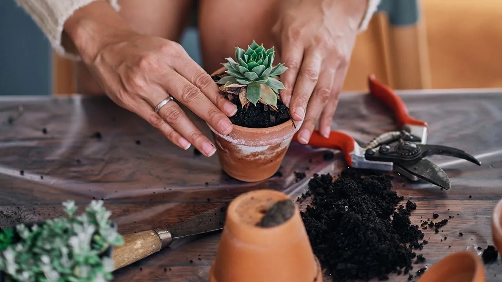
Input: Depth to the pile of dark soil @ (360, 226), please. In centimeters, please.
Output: 59.8
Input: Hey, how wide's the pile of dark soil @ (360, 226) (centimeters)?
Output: 11.8
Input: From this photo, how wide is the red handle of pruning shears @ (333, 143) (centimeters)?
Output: 1.9
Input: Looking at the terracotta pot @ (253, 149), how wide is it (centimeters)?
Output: 7.0
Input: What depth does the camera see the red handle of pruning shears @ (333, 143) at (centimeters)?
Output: 74.4
